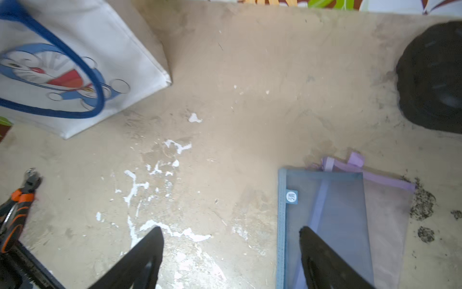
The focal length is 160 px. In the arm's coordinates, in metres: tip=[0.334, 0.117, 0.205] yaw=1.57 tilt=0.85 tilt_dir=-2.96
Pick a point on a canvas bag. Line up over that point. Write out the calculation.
Canvas bag: at (69, 85)
Spot straight below the gripper: (255, 220)
Gap right in the picture: about -0.345 m
Gap up in the picture: about 0.228 m
Picture right, in the arm's axes = (cos(yaw), sin(yaw)) = (cos(1.57), sin(1.57)) = (0.001, 1.000)
Picture up, in the arm's axes = (-sin(yaw), cos(yaw)) = (-1.000, 0.001)
Move = gap right * picture right + gap up * picture up = -0.345 * (0.001, 1.000) + 0.228 * (-1.000, 0.001) = (-0.228, -0.345) m
Goal = tip + move = (0.334, 0.117) + (-0.228, -0.345) = (0.106, -0.228) m
Distance to move = sqrt((-0.228)^2 + (-0.345)^2) = 0.414 m
Lined up before moving (within 0.02 m)? 0.414 >= 0.02, so no
